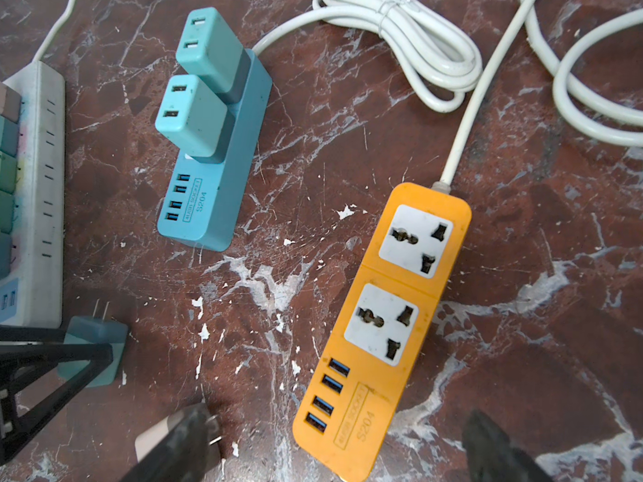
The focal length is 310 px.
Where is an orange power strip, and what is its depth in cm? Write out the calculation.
Location: (384, 333)
Endpoints: (339, 314), (420, 347)
Span in pixels = √((420 − 339)² + (347 − 314)²) = 87 px
Real span ≈ 4.9 cm
Distance from the camera = focal length × real span / span in pixels = 310 × 4.9 / 87 = 17.5 cm
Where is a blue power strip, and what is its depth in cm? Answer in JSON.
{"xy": [221, 170], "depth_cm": 24.1}
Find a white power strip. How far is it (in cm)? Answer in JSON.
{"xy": [45, 184], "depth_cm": 32.2}
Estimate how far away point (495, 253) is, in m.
0.199
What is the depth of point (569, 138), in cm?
20.1
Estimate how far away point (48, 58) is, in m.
0.417
